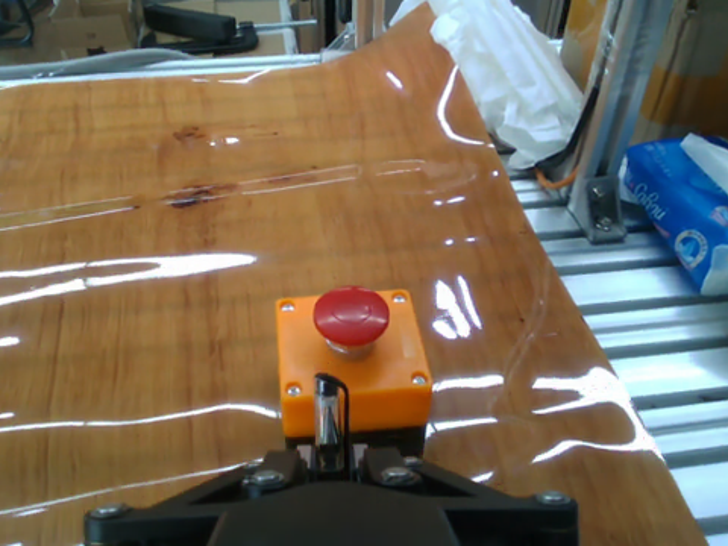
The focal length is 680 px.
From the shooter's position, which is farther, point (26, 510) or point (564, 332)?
point (564, 332)

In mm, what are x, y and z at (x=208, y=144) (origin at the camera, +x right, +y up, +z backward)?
(-127, 104, -554)

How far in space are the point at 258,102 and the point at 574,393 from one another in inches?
13.89

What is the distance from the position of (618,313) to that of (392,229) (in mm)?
164

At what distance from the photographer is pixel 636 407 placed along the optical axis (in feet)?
1.38

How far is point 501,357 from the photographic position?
1.431 ft

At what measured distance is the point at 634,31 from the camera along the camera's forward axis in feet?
1.47

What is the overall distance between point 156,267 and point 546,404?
27.4 centimetres

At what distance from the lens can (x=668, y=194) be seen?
1.618ft

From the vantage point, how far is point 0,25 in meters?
2.06

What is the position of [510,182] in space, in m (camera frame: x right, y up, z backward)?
(0.113, 0.070, -0.534)

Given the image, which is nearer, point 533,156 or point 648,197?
point 648,197

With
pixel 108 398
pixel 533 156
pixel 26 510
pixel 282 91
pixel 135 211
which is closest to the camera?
pixel 26 510

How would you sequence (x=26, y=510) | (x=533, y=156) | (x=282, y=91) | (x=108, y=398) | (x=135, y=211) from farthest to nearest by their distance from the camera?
(x=282, y=91) > (x=533, y=156) > (x=135, y=211) > (x=108, y=398) > (x=26, y=510)

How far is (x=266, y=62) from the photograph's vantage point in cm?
62.8

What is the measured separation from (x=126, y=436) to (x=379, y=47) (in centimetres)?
41.7

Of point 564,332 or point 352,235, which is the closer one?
point 564,332

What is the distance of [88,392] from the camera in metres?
0.42

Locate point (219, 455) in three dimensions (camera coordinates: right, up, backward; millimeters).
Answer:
(-83, -105, -392)

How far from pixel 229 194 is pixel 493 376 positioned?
0.24m

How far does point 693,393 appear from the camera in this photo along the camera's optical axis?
1.401 ft

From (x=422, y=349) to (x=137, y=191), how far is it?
278 millimetres

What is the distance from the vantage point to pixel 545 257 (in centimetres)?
48.8
